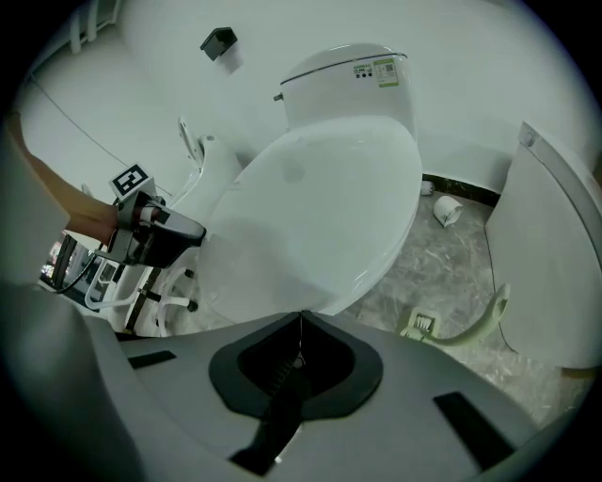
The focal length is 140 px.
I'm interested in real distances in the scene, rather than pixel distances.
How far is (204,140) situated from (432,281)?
138.1cm

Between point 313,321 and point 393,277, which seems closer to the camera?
point 313,321

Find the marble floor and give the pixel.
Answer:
(442,274)

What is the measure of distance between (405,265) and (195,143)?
127.4 centimetres

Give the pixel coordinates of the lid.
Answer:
(320, 212)

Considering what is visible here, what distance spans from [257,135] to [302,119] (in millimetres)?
688

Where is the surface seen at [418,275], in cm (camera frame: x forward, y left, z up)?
(44.0, -43.3, -11.8)

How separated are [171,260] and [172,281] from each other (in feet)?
2.982

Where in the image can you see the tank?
(350, 83)

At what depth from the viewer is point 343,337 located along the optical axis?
0.221ft

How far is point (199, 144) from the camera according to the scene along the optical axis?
26.66 inches

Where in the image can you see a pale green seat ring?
(483, 327)

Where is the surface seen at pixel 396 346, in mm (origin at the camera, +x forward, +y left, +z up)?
(55, -48, -52)

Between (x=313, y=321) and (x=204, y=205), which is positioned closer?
(x=313, y=321)

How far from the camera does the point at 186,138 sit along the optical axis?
69.6 centimetres

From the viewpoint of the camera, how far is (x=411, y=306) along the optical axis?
396 millimetres

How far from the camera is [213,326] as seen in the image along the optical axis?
1.991ft

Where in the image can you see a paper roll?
[448,209]

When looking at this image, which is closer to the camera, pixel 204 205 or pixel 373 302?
pixel 373 302

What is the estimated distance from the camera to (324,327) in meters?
0.081

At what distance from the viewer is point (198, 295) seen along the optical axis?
0.745 meters

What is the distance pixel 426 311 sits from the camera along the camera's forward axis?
1.016ft
